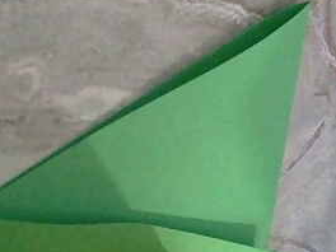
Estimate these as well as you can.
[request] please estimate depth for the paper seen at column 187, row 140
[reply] It's about 8 cm away.
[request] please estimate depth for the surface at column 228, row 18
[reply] It's about 8 cm away.
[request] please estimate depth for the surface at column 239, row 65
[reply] It's about 9 cm away.
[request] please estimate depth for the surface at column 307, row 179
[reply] It's about 17 cm away.
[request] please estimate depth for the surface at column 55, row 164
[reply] It's about 6 cm away.
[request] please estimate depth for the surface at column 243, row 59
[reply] It's about 9 cm away.
